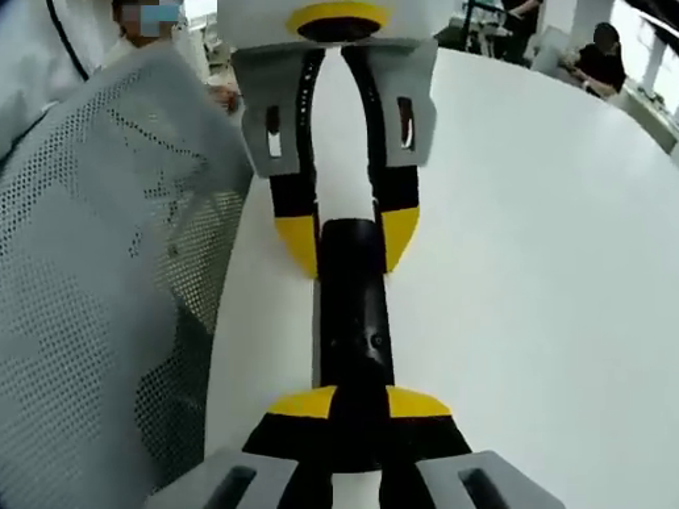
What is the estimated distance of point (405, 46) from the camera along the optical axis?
0.321ft

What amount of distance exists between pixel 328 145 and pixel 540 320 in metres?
0.25

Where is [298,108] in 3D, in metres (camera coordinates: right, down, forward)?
(-0.021, -0.070, 0.120)

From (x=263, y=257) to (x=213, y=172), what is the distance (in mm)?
106

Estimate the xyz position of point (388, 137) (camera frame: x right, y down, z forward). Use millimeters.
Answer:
(24, -58, 127)

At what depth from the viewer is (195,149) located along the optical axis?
0.21 meters

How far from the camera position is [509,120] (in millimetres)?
307

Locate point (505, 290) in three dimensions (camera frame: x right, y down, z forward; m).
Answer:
(0.117, 0.026, 0.170)

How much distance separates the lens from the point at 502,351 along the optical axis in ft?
0.48

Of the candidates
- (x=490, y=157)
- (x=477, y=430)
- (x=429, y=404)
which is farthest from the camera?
(x=490, y=157)

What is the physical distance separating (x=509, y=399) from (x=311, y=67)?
21.2 centimetres

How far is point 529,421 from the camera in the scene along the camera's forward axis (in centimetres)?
11.7

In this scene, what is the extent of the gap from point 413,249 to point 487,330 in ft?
0.25

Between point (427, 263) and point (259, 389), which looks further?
point (427, 263)

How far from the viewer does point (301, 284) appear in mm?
180

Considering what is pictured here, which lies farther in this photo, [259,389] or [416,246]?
[416,246]

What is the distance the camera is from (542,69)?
3.692 ft

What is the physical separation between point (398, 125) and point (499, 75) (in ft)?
1.80

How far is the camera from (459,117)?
0.30m

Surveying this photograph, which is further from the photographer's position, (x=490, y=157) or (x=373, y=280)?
(x=490, y=157)

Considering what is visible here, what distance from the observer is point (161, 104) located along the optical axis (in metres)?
0.17

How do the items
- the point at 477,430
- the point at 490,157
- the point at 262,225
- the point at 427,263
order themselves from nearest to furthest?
the point at 477,430 → the point at 427,263 → the point at 262,225 → the point at 490,157

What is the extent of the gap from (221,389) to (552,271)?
0.822ft
